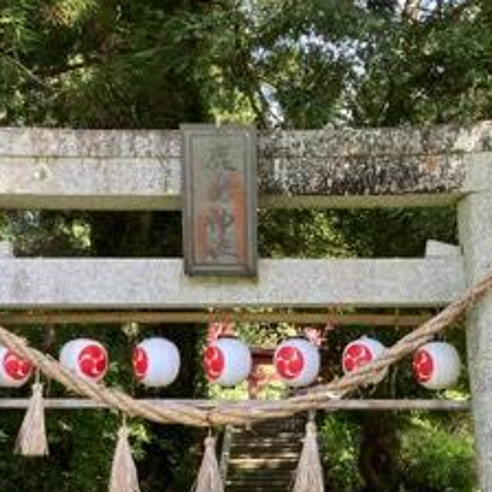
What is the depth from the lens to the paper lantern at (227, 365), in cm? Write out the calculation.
Edges: (227, 336), (227, 387)
True span parallel to the image plane ≈ 28.8 cm
Apparent span = 387 − 336 = 51 px
Focal length ≈ 1020 px
Depth = focal length × true span ÷ apparent span = 1020 × 28.8 ÷ 51 = 576.0 cm
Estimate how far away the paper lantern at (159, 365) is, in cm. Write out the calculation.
Edges: (156, 336), (156, 388)
True span parallel to the image plane ≈ 29.7 cm
Apparent span = 388 − 336 = 52 px
Depth = focal length × true span ÷ apparent span = 1020 × 29.7 ÷ 52 = 582.6 cm
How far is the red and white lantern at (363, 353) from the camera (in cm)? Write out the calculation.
Edges: (342, 369), (385, 347)
True span parallel to the image plane ≈ 28.2 cm
Apparent span = √((385 − 342)² + (369 − 347)²) = 48 px
Depth = focal length × true span ÷ apparent span = 1020 × 28.2 ÷ 48 = 599.2 cm
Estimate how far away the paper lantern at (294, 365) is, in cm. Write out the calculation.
Edges: (296, 337), (296, 387)
True span parallel to the image plane ≈ 28.6 cm
Apparent span = 387 − 337 = 50 px
Depth = focal length × true span ÷ apparent span = 1020 × 28.6 ÷ 50 = 583.4 cm
